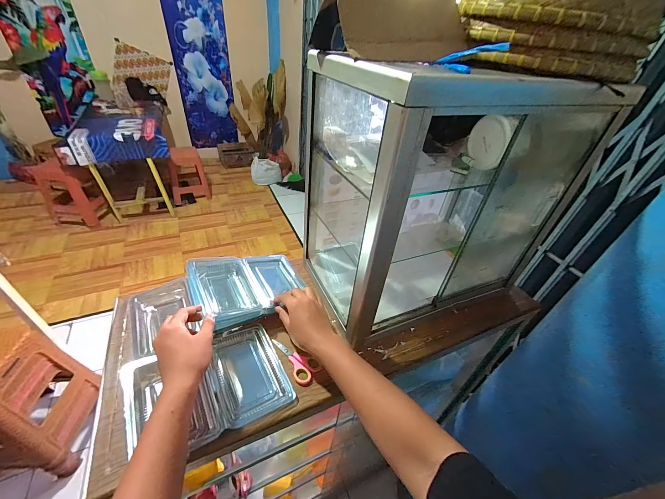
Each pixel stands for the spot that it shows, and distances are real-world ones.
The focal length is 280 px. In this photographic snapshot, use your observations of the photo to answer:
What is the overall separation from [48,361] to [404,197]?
1501 mm

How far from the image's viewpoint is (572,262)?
0.978m

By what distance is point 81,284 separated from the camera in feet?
6.566

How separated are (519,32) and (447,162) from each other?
20.3 centimetres

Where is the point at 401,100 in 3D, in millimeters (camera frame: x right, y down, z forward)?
(75, -163, 305)

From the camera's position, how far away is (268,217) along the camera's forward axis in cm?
279.6

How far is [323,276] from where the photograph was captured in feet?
2.296

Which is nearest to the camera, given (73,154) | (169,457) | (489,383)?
(169,457)

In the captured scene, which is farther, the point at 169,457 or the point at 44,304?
the point at 44,304

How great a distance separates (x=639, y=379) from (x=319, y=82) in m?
0.741

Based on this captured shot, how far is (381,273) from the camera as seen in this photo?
18.43 inches

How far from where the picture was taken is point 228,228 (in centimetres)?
263.3

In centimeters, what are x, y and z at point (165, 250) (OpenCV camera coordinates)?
(-137.1, 0.6, 229.4)

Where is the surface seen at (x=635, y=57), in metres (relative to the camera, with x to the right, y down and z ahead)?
(0.452, -0.287, 0.417)

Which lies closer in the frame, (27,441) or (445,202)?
(445,202)

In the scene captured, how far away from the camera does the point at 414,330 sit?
0.650m

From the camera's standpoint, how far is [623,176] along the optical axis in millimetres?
797

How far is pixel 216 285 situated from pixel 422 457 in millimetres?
507

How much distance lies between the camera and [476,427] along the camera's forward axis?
757 millimetres

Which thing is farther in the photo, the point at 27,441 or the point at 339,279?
the point at 27,441

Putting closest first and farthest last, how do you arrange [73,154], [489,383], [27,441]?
[489,383] < [27,441] < [73,154]

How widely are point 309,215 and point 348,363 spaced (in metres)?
0.348

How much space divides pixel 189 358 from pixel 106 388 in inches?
8.35
